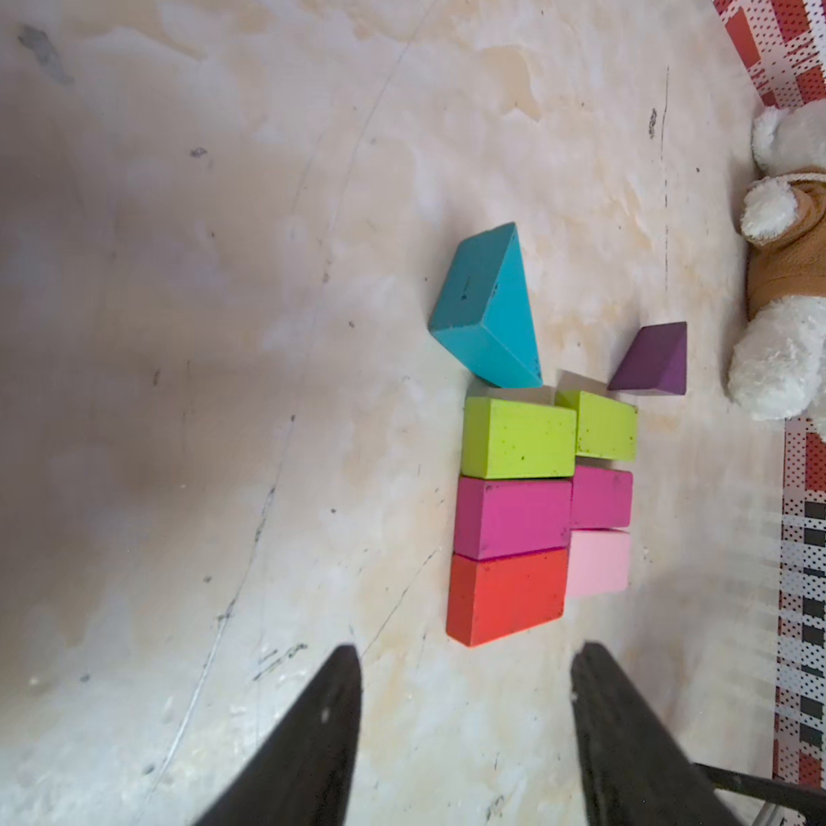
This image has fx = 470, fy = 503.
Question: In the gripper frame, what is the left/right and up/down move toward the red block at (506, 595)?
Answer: 1.7 centimeters to the right / 5.8 centimeters down

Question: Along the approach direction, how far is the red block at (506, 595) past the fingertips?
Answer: 7.2 centimeters

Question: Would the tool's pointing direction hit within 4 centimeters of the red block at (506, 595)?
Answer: nope

